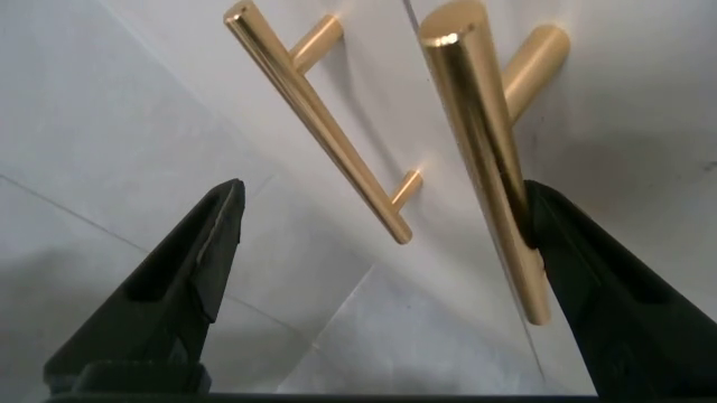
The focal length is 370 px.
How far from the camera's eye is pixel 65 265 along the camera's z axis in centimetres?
45.6

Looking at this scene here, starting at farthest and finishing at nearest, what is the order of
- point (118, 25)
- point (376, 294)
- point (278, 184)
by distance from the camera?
point (376, 294) > point (278, 184) > point (118, 25)

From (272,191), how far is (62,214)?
0.862ft

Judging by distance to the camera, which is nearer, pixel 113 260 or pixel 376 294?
pixel 113 260

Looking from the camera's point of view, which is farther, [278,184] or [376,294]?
[376,294]

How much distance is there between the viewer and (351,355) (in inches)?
30.65

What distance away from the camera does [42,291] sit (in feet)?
1.485

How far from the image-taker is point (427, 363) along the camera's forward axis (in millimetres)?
698

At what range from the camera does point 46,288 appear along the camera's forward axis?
1.490 feet

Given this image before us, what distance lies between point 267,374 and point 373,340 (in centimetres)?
24.2

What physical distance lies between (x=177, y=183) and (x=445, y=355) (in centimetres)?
55.3

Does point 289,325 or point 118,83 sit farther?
point 289,325

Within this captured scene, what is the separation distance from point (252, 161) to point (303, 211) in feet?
0.461

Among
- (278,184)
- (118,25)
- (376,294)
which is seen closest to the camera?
(118,25)

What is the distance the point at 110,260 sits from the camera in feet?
1.594

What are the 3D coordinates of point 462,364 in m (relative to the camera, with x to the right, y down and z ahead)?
(0.193, 0.299, 0.669)

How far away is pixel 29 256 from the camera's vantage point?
0.429 metres

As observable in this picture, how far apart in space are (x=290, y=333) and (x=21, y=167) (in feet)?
1.788

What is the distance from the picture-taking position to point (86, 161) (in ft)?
1.348

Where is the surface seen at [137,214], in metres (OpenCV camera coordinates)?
(-0.285, 0.016, 0.472)

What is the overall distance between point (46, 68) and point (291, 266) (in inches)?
18.02

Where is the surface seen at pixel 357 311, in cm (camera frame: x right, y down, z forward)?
(0.2, 24.7, 81.9)

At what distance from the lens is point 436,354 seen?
27.47 inches
